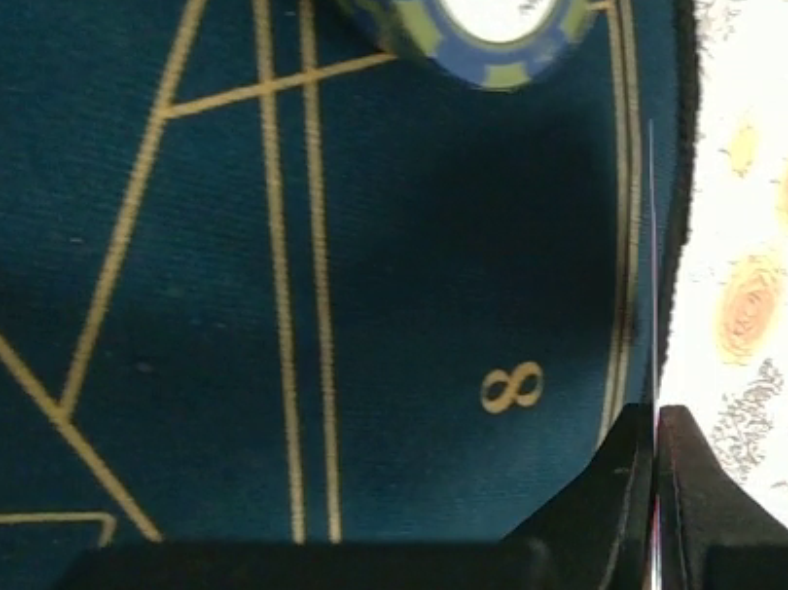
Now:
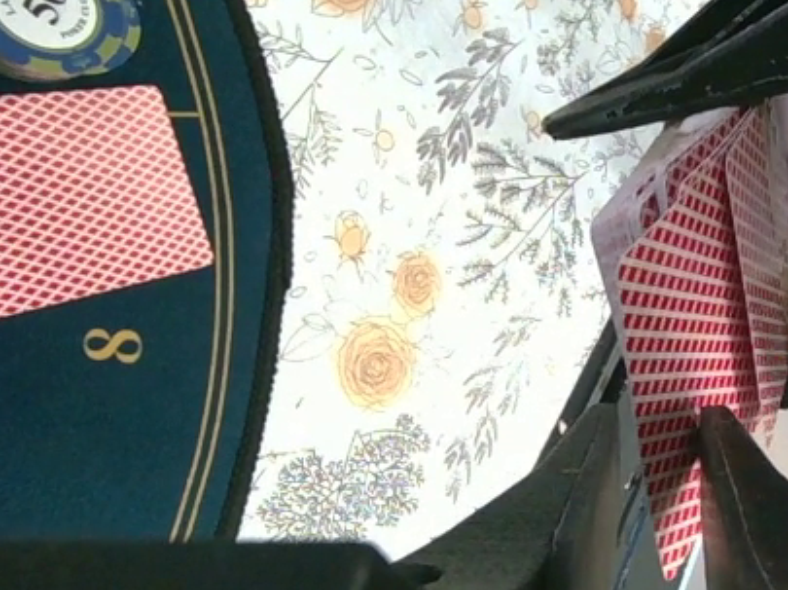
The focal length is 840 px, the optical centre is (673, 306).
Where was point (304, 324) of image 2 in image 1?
[692, 279]
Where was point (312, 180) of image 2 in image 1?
[712, 68]
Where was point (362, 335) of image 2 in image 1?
[740, 276]
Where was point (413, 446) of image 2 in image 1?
[769, 393]
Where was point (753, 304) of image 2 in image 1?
out of view
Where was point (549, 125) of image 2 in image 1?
moved
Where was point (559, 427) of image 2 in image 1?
out of view
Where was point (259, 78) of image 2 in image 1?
out of view
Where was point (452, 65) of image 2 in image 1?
out of view
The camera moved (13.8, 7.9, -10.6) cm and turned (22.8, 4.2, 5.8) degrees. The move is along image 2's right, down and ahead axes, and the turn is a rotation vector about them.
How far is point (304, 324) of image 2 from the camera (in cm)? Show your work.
In image 1: (692, 279)
Lens distortion: small
Without the rotation = (692, 279) rotated by (-22.8, -4.2, -5.8) degrees = (644, 629)
Shift in x = 644 - 304 = 340 px
Pixels from centre = 644 - 673 = -29 px
Depth = (focal length * move right - pixels from centre * move ahead) / shift = (840 * 13.8 - (-29) * (-10.6)) / 340 = (11592 - 307.4) / 340 = 11284.6 / 340 = 33.2 cm
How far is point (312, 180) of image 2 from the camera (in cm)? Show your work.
In image 1: (712, 68)
Lens distortion: small
Without the rotation = (712, 68) rotated by (-22.8, -4.2, -5.8) degrees = (643, 409)
Shift in x = 643 - 312 = 331 px
Pixels from centre = 643 - 673 = -30 px
Depth = (focal length * move right - pixels from centre * move ahead) / shift = (840 * 13.8 - (-30) * (-10.6)) / 331 = (11592 - 318) / 331 = 11274 / 331 = 34.1 cm
